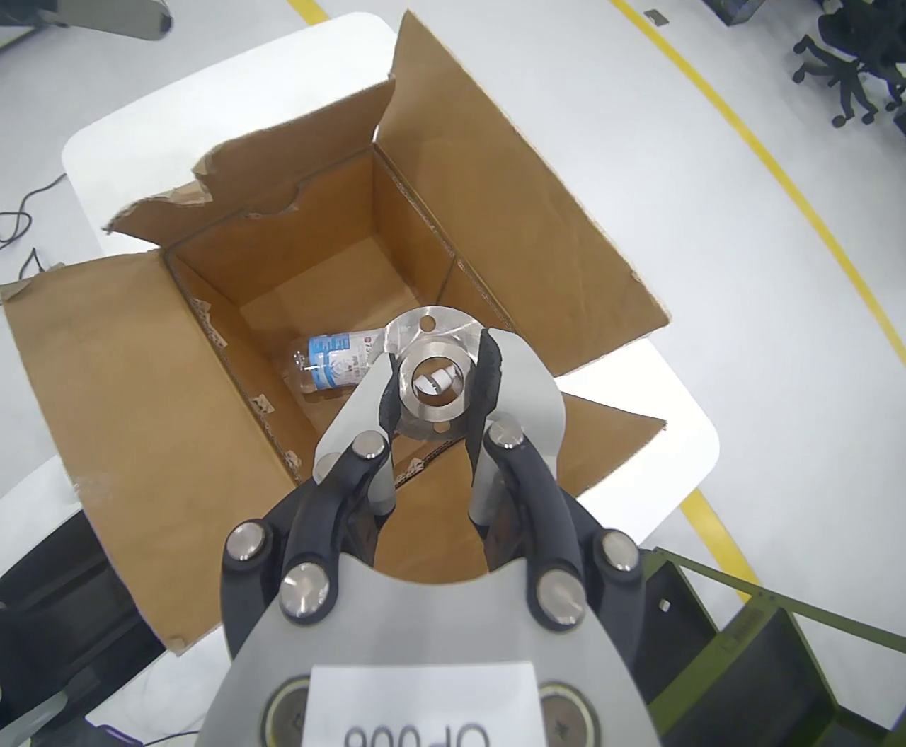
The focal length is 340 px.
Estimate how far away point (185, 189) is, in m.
0.227
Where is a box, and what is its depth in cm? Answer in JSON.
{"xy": [495, 211], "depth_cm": 27.4}
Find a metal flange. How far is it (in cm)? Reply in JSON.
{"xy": [405, 334], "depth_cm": 13.1}
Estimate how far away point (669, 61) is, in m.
1.521
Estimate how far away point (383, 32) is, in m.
0.578
